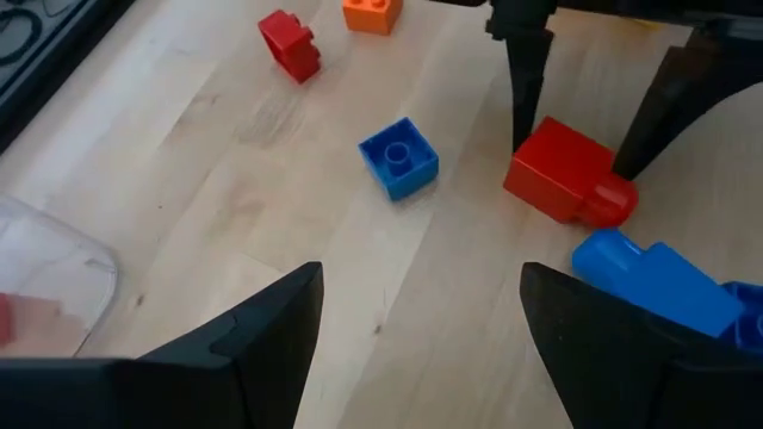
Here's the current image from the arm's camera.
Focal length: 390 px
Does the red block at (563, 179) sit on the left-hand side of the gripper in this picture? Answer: no
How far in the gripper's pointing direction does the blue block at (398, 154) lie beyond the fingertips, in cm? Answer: about 11.4 cm
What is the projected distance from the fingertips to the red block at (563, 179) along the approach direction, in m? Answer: about 0.079 m
